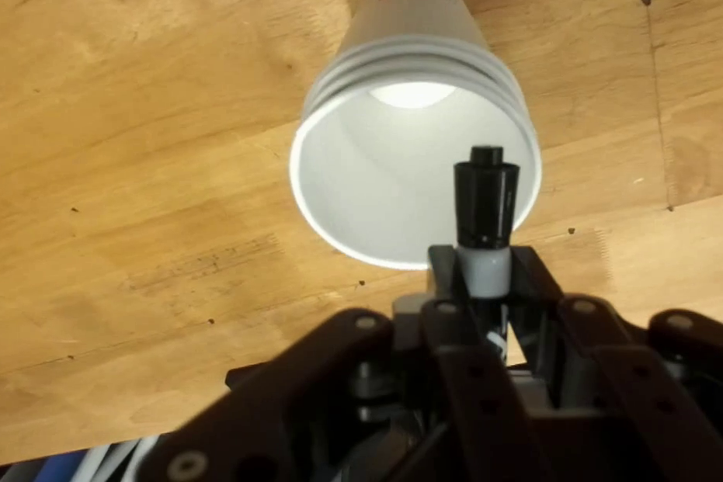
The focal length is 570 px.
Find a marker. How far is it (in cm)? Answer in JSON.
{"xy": [485, 226], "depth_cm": 15.2}
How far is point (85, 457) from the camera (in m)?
1.085
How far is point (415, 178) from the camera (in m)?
0.262
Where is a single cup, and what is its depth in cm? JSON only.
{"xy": [386, 188], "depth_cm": 25.6}
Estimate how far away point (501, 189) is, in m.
0.149
